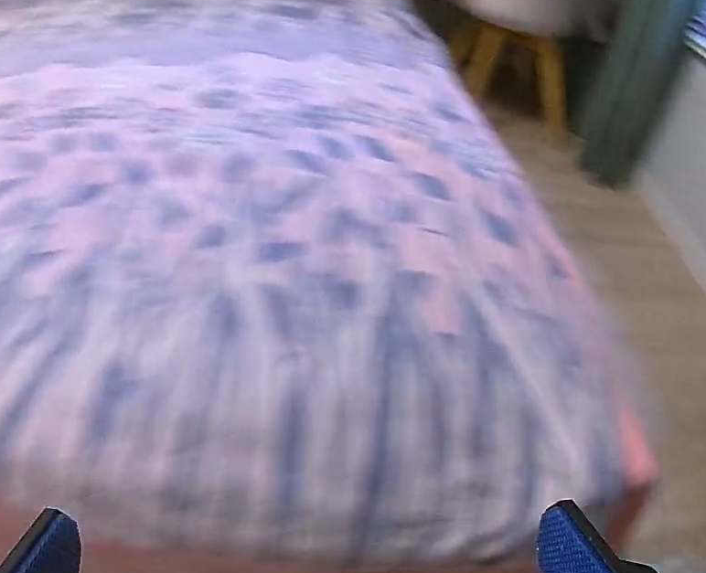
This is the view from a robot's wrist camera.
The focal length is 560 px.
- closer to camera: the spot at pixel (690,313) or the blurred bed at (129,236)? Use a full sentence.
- In this photo, of the spot at pixel (690,313) and the blurred bed at (129,236), the one closer to the camera is the blurred bed at (129,236).
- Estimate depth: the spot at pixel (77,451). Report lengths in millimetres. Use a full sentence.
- The spot at pixel (77,451) lies at roughly 359 mm from the camera.
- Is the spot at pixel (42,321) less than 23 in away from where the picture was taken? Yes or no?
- yes
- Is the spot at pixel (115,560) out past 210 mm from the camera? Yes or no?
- yes
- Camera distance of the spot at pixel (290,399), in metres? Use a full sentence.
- Looking through the camera, the spot at pixel (290,399) is about 0.407 m away.
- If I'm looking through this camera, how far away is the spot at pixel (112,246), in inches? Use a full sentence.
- The spot at pixel (112,246) lies at roughly 21.4 in from the camera.
